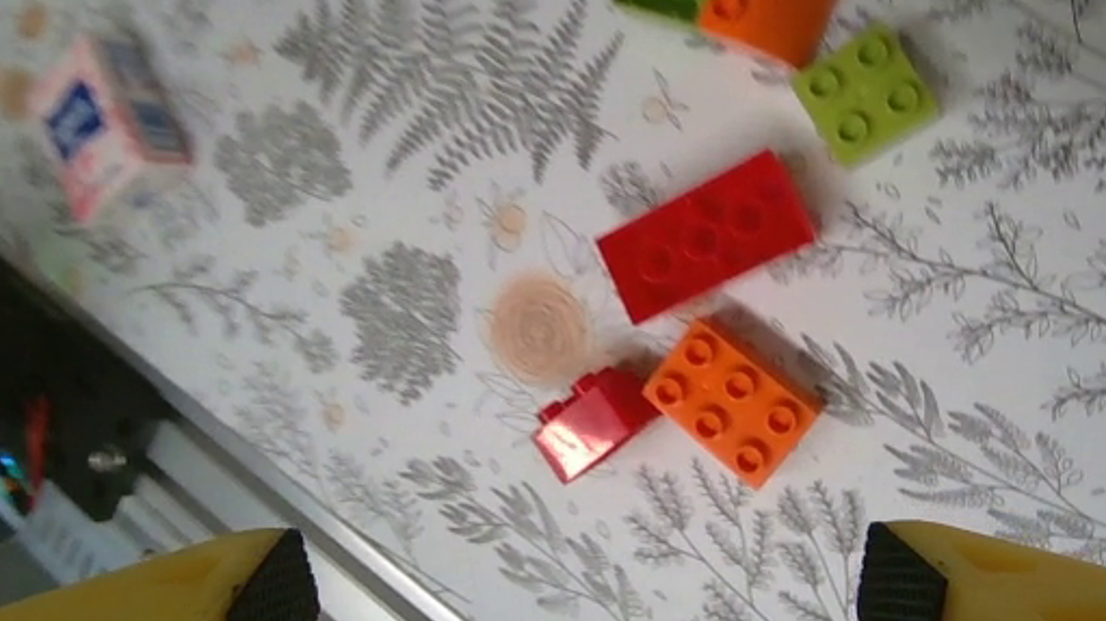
(1) I'd like to know the distance between the orange brick seen at x=736, y=407 and the green square brick seen at x=862, y=94.
A. 4.6 cm B. 6.8 cm C. 10.1 cm D. 15.1 cm
Solution: C
(2) Checking: how far is the orange brick seen at x=736, y=407 from my camera right now?
A. 50.0 cm B. 95.9 cm C. 183.7 cm D. 26.1 cm
Solution: D
(3) Measured side to side, is the green square brick seen at x=862, y=94 larger than 7 cm?
A. No B. Yes
Solution: A
(4) Okay, and how long is the orange brick seen at x=736, y=407?
A. 8.5 cm B. 4.6 cm C. 2.5 cm
Solution: B
